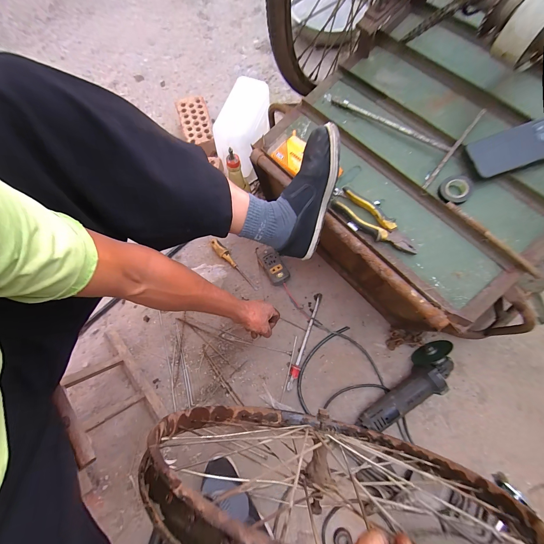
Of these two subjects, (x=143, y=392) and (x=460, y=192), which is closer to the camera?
(x=460, y=192)

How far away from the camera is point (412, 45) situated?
0.595 meters

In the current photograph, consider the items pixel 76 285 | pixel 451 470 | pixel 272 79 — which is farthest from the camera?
pixel 272 79

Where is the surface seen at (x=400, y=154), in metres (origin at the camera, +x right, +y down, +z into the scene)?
(0.290, -0.267, 0.577)

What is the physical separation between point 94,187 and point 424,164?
2.009 feet

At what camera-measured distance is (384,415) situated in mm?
612

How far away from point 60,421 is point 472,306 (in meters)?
0.732

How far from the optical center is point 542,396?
660 millimetres

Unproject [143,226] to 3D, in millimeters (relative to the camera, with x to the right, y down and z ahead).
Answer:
(-193, -69, 383)

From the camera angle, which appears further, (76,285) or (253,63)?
(253,63)

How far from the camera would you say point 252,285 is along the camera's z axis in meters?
0.789

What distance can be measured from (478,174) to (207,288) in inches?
23.11

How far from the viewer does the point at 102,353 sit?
73.2 cm

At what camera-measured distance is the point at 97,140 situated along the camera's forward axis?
0.290 metres

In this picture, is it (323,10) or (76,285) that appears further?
(323,10)

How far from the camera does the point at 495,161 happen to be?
497mm

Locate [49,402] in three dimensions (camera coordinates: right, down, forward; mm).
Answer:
(-343, 202, 393)

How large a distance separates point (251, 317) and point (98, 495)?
0.582m

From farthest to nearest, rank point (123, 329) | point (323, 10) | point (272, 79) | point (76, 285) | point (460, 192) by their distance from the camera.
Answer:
1. point (272, 79)
2. point (123, 329)
3. point (323, 10)
4. point (460, 192)
5. point (76, 285)

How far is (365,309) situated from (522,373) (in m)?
0.443

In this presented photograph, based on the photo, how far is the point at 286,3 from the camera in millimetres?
497

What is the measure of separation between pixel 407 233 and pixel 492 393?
20.66 inches

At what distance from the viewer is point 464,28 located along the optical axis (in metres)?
0.552
